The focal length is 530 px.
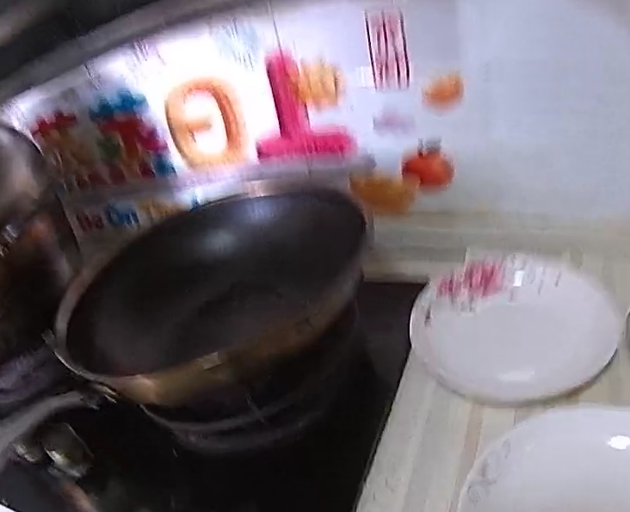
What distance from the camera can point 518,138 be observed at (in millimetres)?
543

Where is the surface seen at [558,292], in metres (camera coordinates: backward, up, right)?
(-0.538, -0.034, 0.268)

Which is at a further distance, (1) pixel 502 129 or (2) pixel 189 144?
(2) pixel 189 144

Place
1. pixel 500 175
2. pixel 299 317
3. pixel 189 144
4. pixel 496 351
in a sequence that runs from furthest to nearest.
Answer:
pixel 189 144 → pixel 500 175 → pixel 496 351 → pixel 299 317

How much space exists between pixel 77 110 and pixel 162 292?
36.4 cm

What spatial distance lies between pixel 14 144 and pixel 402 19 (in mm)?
492

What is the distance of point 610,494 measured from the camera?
338 mm

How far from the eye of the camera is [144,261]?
0.594 m

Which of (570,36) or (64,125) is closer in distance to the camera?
(570,36)

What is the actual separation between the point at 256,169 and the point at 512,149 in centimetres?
32.7

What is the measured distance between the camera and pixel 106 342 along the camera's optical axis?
0.500 metres

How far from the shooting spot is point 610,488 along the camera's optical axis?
1.123 ft

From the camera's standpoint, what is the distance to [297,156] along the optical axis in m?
0.664

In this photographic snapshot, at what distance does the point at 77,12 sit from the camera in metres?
0.503

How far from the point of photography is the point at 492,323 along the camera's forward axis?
532 millimetres

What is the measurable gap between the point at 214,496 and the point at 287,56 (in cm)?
47.0

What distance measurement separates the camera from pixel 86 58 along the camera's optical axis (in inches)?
22.19

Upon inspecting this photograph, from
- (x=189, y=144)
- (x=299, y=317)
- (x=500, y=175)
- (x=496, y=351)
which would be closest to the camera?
(x=299, y=317)

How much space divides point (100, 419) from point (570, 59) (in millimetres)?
648

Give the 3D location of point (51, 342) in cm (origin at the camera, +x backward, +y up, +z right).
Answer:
(-64.2, -9.5, -36.1)

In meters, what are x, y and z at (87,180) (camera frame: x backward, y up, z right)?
(-0.817, 0.139, -0.381)

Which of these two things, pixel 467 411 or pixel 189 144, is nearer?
pixel 467 411

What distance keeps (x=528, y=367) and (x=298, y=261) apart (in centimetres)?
25.4
